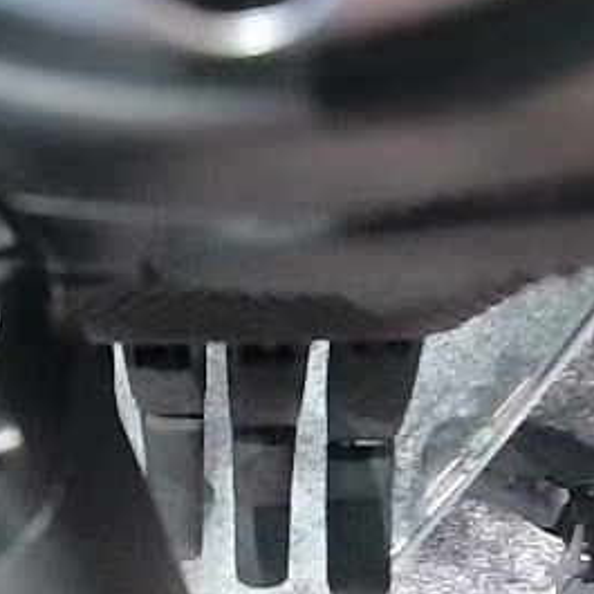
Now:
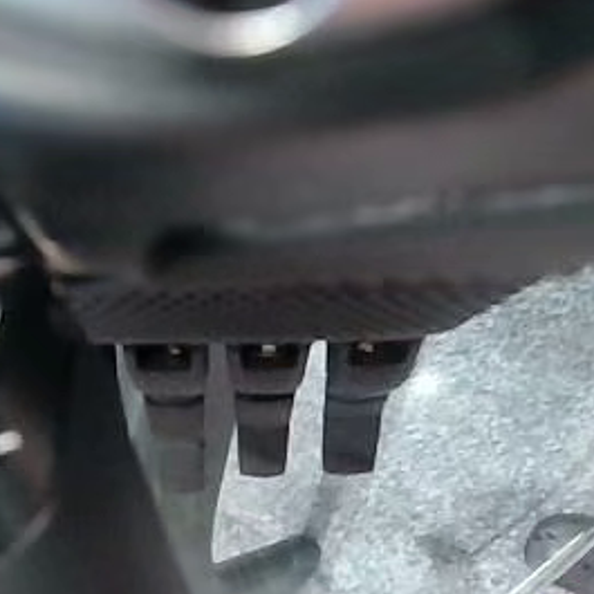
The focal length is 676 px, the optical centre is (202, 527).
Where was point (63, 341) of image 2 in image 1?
on the gripper
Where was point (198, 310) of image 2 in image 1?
on the gripper
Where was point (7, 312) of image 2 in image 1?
on the gripper
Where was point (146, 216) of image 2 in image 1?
on the gripper
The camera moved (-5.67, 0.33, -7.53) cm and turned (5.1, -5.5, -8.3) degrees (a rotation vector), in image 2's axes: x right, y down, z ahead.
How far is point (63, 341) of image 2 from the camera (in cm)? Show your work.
Match in image 1: it moves with the camera, so can't triangulate
Depth ≈ 5.9 cm
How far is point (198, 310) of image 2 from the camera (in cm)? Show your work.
Match in image 1: it moves with the camera, so can't triangulate
Depth ≈ 6.9 cm
